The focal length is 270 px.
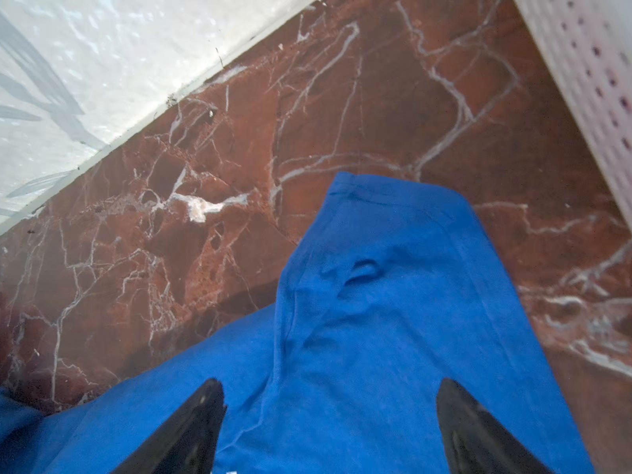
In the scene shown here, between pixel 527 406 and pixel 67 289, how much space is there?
0.43 meters

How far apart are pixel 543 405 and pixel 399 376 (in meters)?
0.07

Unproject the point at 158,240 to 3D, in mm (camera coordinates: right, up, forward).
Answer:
(-147, -4, 258)

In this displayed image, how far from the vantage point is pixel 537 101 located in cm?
14.6

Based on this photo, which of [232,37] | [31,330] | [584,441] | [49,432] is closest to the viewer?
[584,441]

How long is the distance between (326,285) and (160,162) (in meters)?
0.20

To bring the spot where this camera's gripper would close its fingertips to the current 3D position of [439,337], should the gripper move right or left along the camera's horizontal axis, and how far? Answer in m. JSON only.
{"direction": "right", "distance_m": 0.071}

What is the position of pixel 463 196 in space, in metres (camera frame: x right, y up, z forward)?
(0.090, 0.023, 0.158)

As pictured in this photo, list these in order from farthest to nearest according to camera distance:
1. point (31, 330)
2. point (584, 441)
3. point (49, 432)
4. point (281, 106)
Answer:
point (31, 330)
point (49, 432)
point (281, 106)
point (584, 441)

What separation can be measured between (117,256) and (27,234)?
0.17 meters

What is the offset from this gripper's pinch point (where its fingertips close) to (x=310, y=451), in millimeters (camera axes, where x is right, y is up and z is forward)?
(-7, -87, 88)

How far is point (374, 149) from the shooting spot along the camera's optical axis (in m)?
0.18

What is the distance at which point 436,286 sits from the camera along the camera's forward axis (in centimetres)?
15.7

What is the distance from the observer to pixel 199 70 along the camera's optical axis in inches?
9.86

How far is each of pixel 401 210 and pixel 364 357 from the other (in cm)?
9.2

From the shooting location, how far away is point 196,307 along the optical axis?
0.24 metres

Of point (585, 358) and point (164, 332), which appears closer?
point (585, 358)

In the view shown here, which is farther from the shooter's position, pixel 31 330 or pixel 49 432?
pixel 31 330

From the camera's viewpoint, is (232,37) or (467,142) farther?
(232,37)

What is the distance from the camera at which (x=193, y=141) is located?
24.8 cm

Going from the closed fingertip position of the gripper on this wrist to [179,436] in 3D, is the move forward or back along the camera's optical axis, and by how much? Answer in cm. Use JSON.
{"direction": "back", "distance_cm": 2.4}

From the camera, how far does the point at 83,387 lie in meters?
0.29

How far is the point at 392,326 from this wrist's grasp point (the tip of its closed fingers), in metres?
0.09

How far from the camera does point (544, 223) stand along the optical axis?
14.2 centimetres

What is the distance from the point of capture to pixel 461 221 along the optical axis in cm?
15.4

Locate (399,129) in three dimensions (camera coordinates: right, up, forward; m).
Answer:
(0.056, 0.067, 0.176)

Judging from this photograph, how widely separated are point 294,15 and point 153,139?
0.17 m
